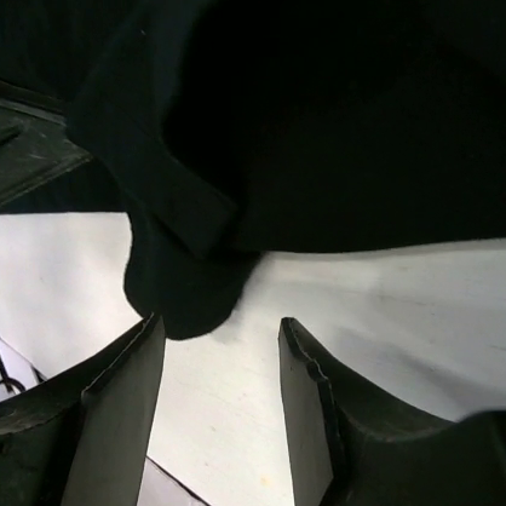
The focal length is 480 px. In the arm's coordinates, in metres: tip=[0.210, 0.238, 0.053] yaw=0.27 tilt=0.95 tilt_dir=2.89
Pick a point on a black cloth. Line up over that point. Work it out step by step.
Black cloth: pixel (341, 115)
Where the gripper would land: (304, 293)
Error right in the picture ≈ 0.020 m
Error up in the picture ≈ 0.065 m
Picture right, in the arm's axes = (cos(yaw), sin(yaw)) = (cos(0.27), sin(0.27)) = (0.964, 0.267)
Picture up, in the arm's axes = (-sin(yaw), cos(yaw)) = (-0.267, 0.964)
Move = error right × picture right + error up × picture up = 0.020 × (0.964, 0.267) + 0.065 × (-0.267, 0.964) = (0.002, 0.068) m
Target = tip + move = (0.210, 0.238) + (0.002, 0.068) = (0.212, 0.306) m
Distance to move = √(0.002² + 0.068²) = 0.068 m
Lined up before the move (within 0.02 m)? 0.068 ≥ 0.02, so no
